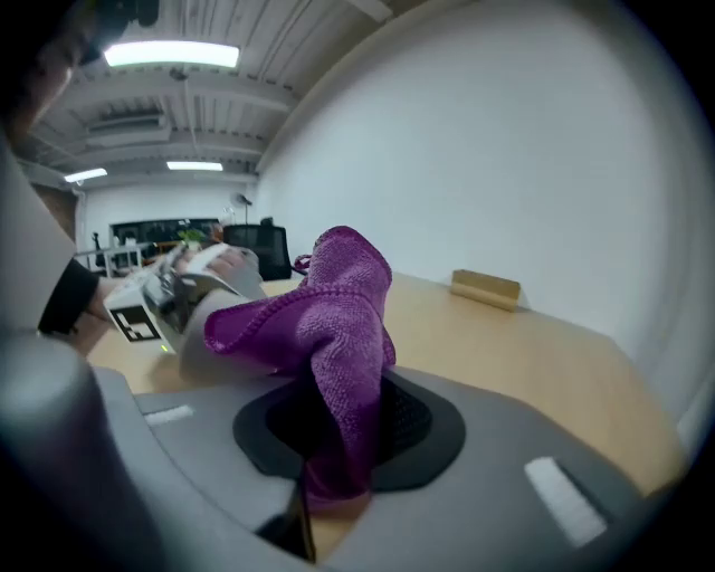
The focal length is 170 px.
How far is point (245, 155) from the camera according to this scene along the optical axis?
256.8 cm

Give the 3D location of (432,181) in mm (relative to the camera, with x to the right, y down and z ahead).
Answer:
(342, -437, 650)

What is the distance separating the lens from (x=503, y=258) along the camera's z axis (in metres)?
0.489

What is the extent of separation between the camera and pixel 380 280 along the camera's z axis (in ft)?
0.325

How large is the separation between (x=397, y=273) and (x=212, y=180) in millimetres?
4149

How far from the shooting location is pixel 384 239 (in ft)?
2.917

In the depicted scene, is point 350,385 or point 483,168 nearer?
point 350,385

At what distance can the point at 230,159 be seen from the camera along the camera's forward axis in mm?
2596

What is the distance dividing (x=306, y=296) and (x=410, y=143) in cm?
96.9

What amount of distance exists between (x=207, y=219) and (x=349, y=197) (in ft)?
10.988

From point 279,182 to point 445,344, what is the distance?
255.9 cm

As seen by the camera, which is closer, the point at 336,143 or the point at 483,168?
the point at 483,168

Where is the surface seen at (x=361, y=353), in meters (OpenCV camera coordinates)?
(0.003, 0.033, 0.073)

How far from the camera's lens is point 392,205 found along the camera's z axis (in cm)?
82.7

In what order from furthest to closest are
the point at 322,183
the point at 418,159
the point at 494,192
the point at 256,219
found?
the point at 256,219 → the point at 322,183 → the point at 418,159 → the point at 494,192

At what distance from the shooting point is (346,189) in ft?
3.524

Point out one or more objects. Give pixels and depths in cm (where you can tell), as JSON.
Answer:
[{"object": "cloth", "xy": [335, 336], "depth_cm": 7.3}, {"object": "mug", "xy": [201, 336]}]

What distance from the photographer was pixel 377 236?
927mm
